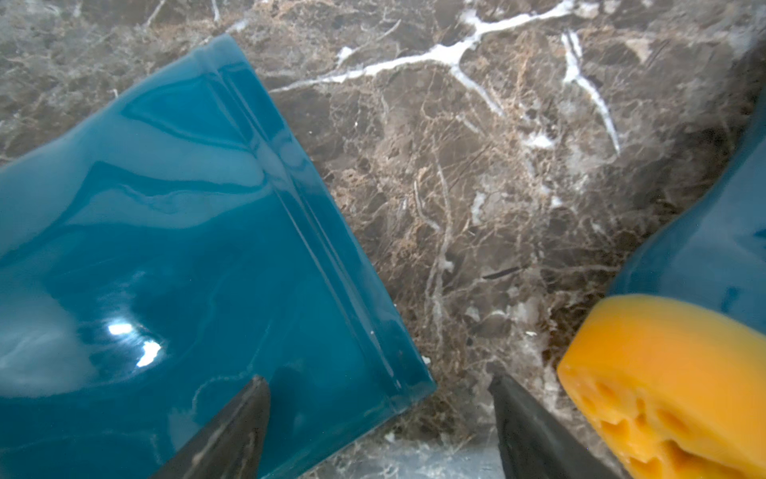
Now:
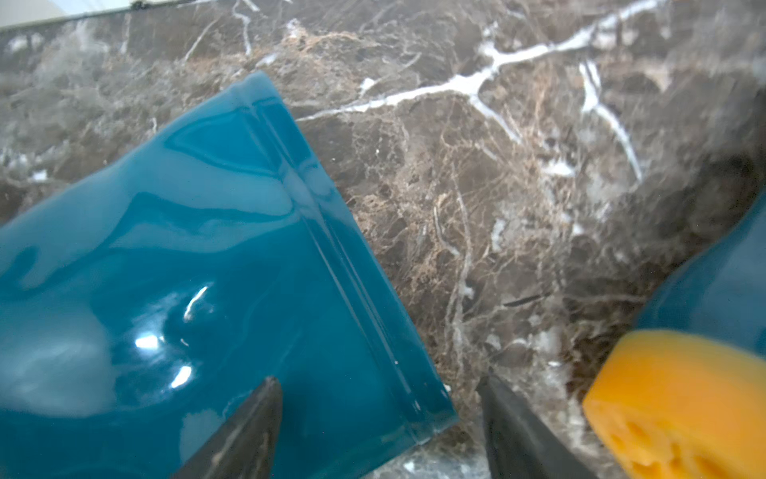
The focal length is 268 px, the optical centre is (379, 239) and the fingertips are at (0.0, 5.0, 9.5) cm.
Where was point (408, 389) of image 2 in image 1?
[386, 360]
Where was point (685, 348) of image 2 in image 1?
[654, 311]
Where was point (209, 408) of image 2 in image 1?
[183, 387]
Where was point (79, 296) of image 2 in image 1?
[36, 277]
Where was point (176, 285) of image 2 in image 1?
[143, 263]
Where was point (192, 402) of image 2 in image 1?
[163, 380]
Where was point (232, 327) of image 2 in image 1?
[204, 305]
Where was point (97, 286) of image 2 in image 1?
[56, 266]
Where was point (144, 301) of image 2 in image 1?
[109, 280]
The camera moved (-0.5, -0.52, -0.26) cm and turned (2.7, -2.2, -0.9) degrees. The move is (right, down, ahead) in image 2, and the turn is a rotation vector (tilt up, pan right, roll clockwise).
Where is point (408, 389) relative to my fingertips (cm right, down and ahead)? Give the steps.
Match in image 1: (386, 360)
Lens distortion: small
Corrected for the turn = (386, 360) rotated by (-2.7, 2.2, 0.9) degrees = (395, 376)
Disparity in x = 395 - 408 = -13 px
Pixels from centre = 395 - 379 = 16 px
Depth = (focal length * move right - pixels from centre * move ahead) / disparity = (268 * (-0.5) - 16 * (-0.26)) / (-13) = (-134 - (-4.16)) / (-13) = -129.84 / (-13) = 10.0 cm
Right of the camera ≈ 1.1 cm
Down from the camera ≈ 5.2 cm
From the fingertips = (right, down, depth) - fingertips = (1.1, 5.2, 10.0) - (0.0, 5.0, 9.5) = (1.1, 0.2, 0.5) cm
Between the fingers? yes
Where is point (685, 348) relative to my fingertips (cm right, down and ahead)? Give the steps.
Match in image 1: (654, 311)
Lens distortion: small, but non-square pixels can throw off triangulation
Depth ≈ 7.9 cm
Right of the camera ≈ 9.1 cm
Down from the camera ≈ 3.0 cm
From the fingertips = (right, down, depth) - fingertips = (9.1, 3.0, 7.9) - (0.0, 5.0, 9.5) = (9.1, -2.0, -1.6) cm
Between the fingers? no
